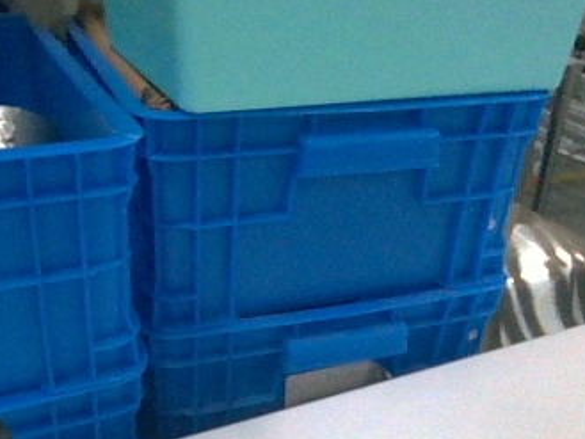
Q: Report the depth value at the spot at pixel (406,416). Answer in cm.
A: 51 centimetres
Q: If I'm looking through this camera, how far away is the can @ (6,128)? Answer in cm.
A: 56 centimetres
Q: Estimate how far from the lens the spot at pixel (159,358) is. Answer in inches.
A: 20 inches
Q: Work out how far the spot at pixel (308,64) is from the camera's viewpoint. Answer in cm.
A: 46 centimetres
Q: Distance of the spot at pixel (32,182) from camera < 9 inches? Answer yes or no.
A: No
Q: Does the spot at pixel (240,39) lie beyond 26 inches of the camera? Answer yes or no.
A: No
